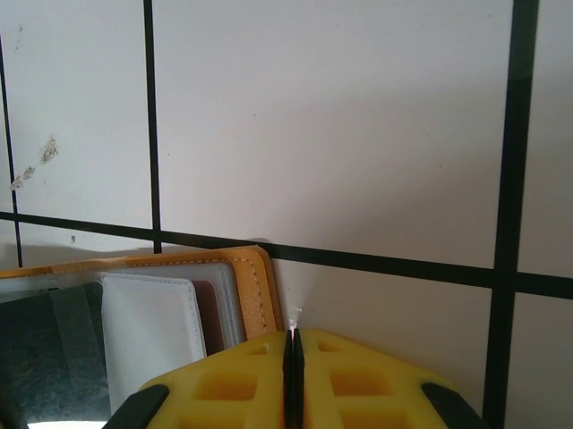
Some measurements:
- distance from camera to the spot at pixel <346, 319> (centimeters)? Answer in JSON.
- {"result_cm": 8.7}
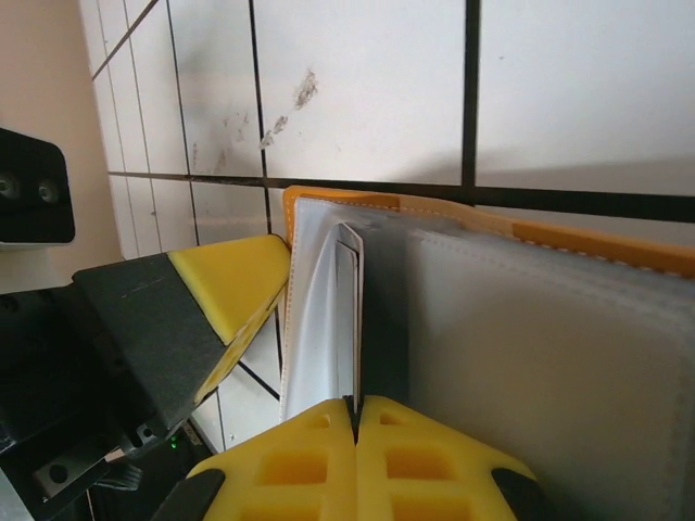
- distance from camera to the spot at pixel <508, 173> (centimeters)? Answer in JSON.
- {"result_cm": 8.5}
